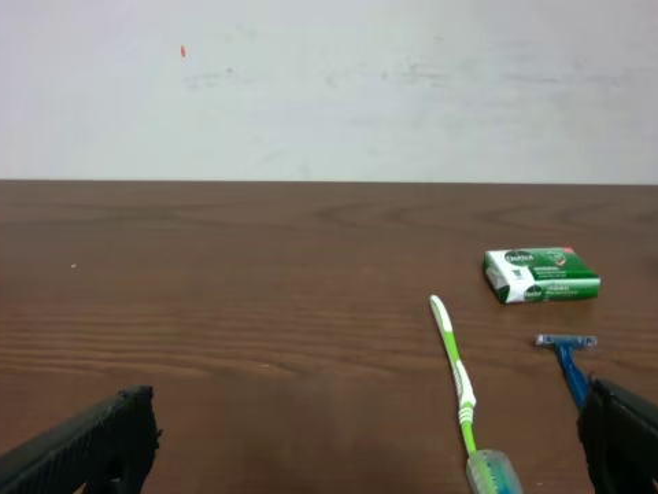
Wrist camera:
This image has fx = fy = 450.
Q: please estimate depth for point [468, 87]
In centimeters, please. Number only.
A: 54.0
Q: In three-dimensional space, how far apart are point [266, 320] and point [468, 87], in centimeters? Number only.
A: 38.0
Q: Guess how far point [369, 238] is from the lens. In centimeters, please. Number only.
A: 48.7
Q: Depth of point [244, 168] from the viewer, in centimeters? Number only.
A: 61.4
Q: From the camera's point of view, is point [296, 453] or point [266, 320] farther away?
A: point [266, 320]
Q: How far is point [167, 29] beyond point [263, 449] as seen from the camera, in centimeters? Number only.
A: 25.3
